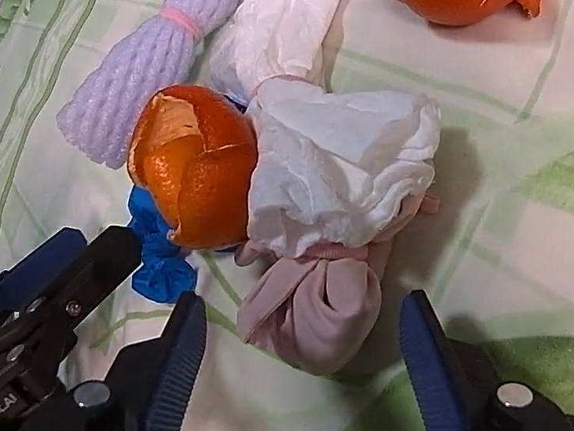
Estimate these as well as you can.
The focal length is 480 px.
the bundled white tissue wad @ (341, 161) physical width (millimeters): 50
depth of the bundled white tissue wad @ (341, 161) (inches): 5
